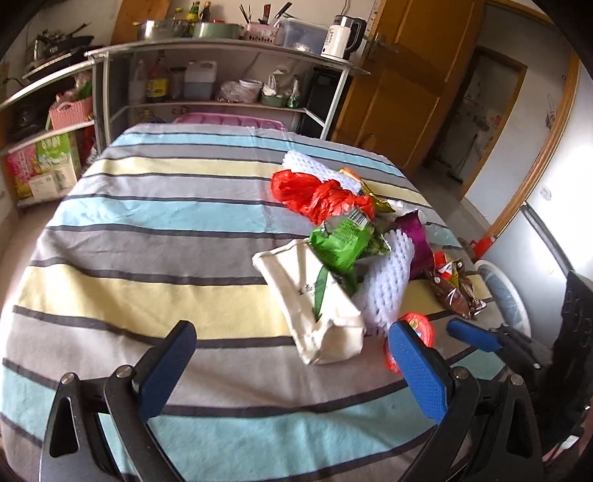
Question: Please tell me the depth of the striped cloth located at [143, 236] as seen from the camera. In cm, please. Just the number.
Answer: 17.6

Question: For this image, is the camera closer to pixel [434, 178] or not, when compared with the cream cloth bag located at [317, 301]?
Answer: no

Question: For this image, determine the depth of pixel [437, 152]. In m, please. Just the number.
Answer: 2.519

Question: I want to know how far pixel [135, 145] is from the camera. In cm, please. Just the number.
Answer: 28.7

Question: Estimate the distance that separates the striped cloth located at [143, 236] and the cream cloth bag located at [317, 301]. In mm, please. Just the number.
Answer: 160

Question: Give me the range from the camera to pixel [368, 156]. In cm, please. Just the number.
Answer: 47.4

